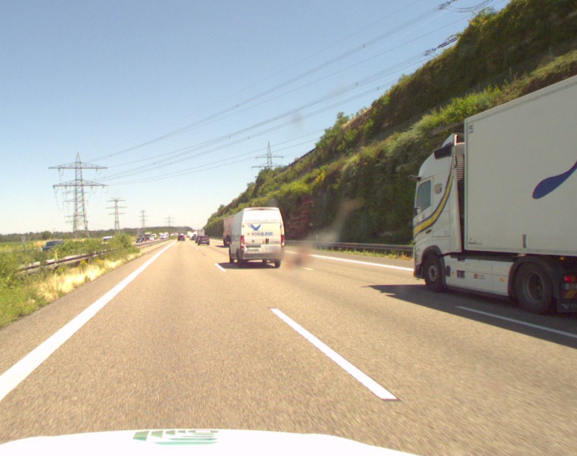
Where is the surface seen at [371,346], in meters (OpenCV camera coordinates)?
(0.99, 1.53, 7.26)

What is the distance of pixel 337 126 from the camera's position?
268 ft

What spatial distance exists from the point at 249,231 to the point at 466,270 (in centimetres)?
1114

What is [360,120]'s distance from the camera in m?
72.8

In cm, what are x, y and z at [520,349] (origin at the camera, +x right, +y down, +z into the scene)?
(278, 151, 743)

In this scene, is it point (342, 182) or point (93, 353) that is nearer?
point (93, 353)

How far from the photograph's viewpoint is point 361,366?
6283 millimetres

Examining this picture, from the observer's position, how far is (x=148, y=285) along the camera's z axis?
1548cm

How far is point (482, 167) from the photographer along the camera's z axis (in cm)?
1250

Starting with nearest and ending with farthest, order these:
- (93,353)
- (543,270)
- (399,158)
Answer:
(93,353)
(543,270)
(399,158)

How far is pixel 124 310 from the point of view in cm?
1005

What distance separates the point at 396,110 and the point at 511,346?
55.2 m

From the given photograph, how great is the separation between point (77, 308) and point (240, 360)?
546 centimetres

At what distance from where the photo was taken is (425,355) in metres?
6.88

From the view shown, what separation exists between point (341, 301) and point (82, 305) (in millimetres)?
5674

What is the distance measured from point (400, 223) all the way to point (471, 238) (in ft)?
93.4

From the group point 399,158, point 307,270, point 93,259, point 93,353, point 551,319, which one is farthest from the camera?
point 399,158

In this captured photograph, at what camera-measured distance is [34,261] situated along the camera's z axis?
14.7 metres

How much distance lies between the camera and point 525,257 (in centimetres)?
1236

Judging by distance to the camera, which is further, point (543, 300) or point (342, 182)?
point (342, 182)

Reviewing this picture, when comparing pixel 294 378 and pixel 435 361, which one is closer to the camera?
pixel 294 378

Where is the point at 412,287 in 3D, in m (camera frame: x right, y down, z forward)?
(3.18, 1.60, 15.56)

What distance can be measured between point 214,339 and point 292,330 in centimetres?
140
